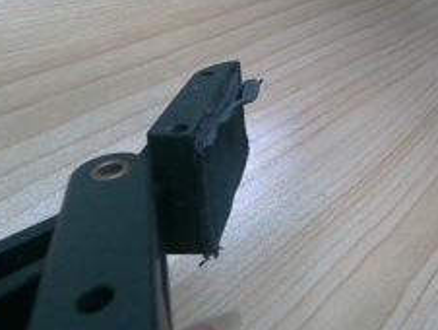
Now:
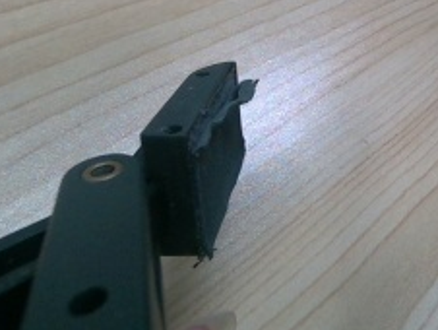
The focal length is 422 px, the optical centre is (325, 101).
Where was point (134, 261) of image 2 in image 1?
on the gripper
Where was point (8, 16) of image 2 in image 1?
[0, 90]
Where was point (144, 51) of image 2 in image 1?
[122, 118]
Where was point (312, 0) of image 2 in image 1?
[278, 65]
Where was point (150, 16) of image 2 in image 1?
[128, 85]
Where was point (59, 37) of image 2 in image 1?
[45, 108]
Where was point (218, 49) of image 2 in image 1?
hidden
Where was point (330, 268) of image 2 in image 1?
[287, 315]
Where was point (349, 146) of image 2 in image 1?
[308, 200]
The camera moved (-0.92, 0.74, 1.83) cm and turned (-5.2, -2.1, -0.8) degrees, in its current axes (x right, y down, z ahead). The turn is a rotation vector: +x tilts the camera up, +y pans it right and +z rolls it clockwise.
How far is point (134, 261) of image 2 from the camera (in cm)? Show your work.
Match in image 1: it moves with the camera, so can't triangulate
Depth ~ 5.4 cm
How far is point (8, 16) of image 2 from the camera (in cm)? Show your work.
Match in image 1: (0, 90)
Lens distortion: small
With the camera's turn undone = (0, 90) rotated by (5.2, 2.1, 0.8) degrees = (22, 48)
Disparity in y = 48 - 16 = 32 px
Pixels from centre = 48 - 101 = -53 px
Depth = (focal length * move down - pixels from centre * move ahead) / disparity = (422 * 0.74 - (-53) * 1.83) / 32 = (312.28 - (-96.99)) / 32 = 409.27 / 32 = 12.8 cm
